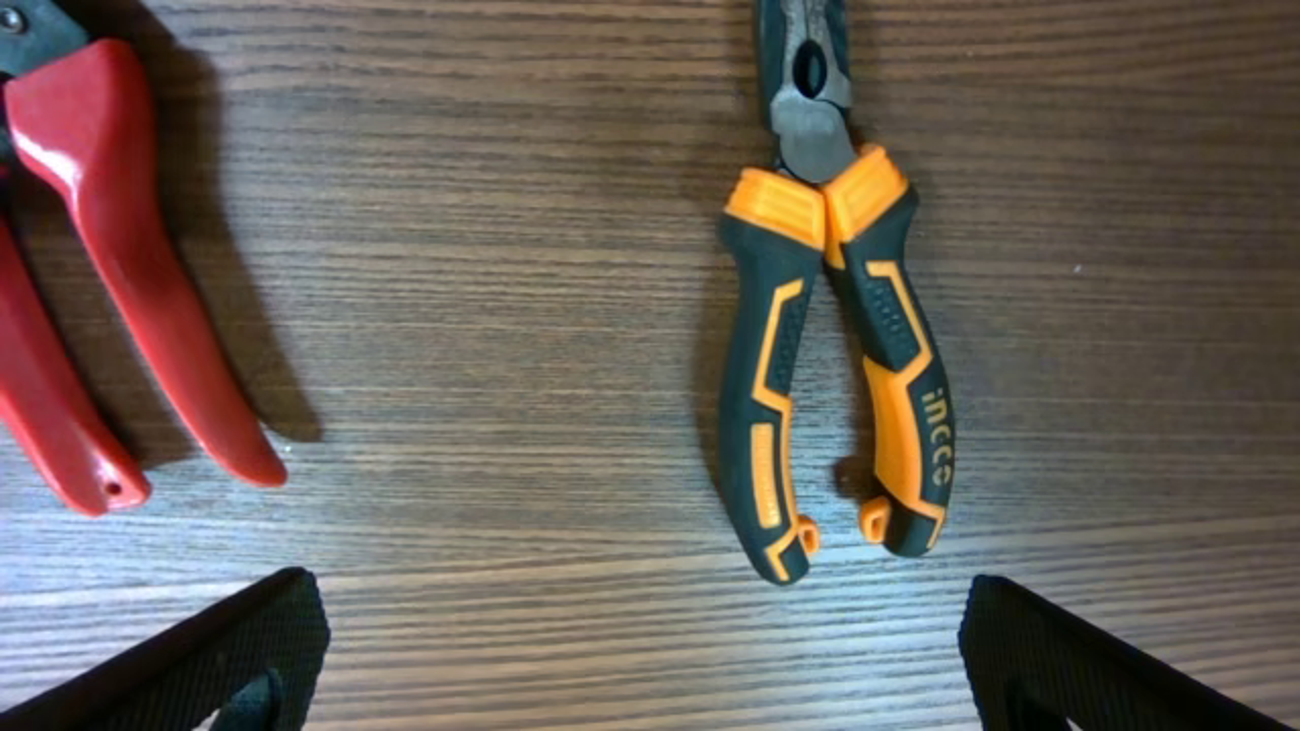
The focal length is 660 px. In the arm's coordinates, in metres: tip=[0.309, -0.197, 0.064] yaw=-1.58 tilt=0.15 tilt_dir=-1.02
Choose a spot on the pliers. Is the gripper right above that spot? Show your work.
Pliers: pixel (819, 210)
Going straight down, the gripper lands at: (606, 399)
Offset right in the image ≈ 0.044 m
Offset up in the image ≈ 0.048 m
Image right, in the arm's axes = (cos(yaw), sin(yaw)) = (cos(-1.58), sin(-1.58)) = (-0.009, -1.000)
Image up, in the arm's axes = (-sin(yaw), cos(yaw)) = (1.000, -0.009)
Move = offset right × image right + offset up × image up = 0.044 × (-0.009, -1.000) + 0.048 × (1.000, -0.009) = (0.048, -0.044) m
Target = tip + move = (0.309, -0.197) + (0.048, -0.044) = (0.357, -0.241) m
Length of the move = √(0.048² + (-0.044)²) = 0.065 m
Lined up (within 0.02 m)? 0.065 ≥ 0.02, so no
